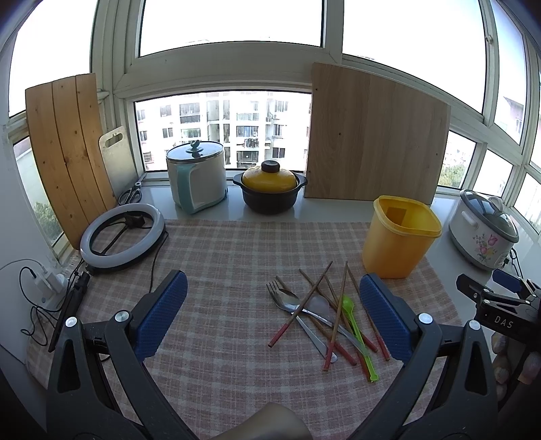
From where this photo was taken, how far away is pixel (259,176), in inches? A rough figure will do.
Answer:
21in.
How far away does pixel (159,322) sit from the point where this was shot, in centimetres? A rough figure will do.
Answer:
8cm.
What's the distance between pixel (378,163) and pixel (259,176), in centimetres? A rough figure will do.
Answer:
38cm.
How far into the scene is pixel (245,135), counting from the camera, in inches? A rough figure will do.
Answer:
26in.
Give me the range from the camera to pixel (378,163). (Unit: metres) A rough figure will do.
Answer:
0.59m.
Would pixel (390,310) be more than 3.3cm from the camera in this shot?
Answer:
Yes.
